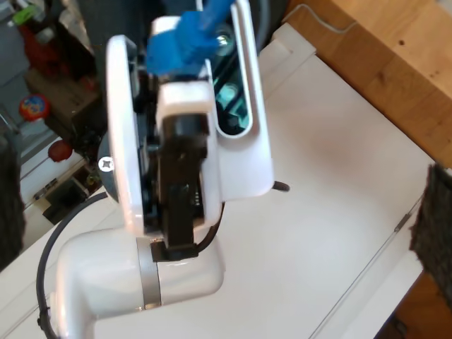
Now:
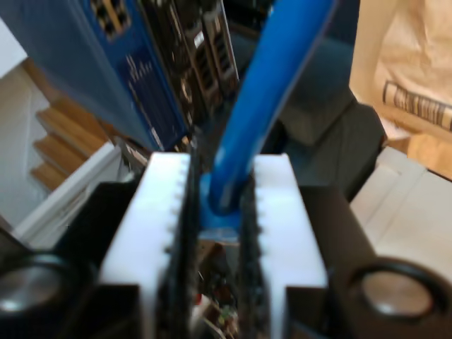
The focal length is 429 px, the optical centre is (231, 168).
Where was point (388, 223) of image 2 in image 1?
[272, 98]
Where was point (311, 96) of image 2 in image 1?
out of view
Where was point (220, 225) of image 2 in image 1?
moved
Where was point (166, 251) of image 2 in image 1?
moved
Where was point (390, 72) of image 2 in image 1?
out of view
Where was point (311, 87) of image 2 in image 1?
out of view
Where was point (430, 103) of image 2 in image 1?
out of view
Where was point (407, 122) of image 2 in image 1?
out of view
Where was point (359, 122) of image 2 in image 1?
out of view
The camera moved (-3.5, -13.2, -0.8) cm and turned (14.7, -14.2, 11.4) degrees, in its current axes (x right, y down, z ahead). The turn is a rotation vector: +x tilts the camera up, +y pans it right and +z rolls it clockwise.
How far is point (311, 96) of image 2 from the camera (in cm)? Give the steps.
Match in image 1: out of view, so can't triangulate
Estimated depth ≈ 90.8 cm
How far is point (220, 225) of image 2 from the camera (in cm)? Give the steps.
Match in image 1: it moved, so can't triangulate
Estimated depth ≈ 10.5 cm
